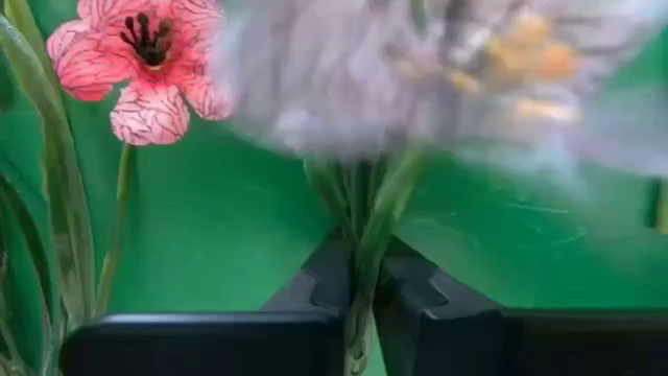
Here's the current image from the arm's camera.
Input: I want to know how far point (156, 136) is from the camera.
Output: 9.6 centimetres
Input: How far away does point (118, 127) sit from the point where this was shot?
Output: 9.4 centimetres
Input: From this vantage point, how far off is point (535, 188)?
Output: 10.8 centimetres
